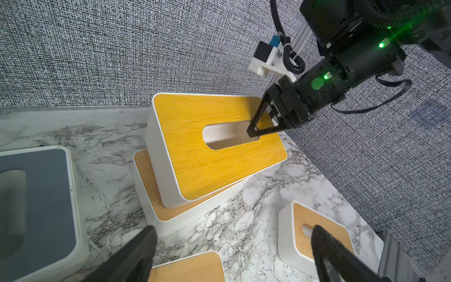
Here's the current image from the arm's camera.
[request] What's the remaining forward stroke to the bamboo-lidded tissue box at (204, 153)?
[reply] 11.0 centimeters.
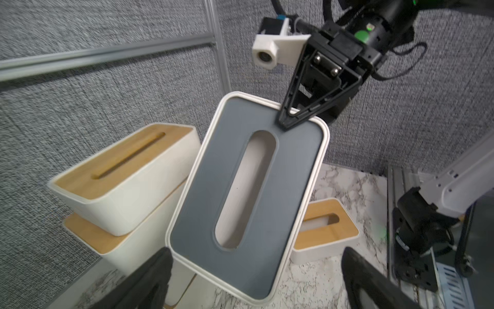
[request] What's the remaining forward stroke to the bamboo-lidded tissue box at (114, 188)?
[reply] 9.9 centimeters.
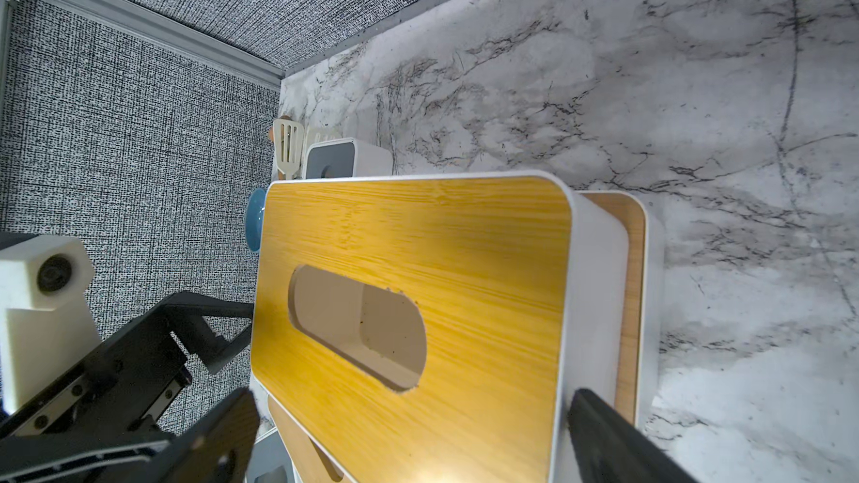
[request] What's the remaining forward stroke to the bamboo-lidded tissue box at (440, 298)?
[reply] 2.7 centimeters.
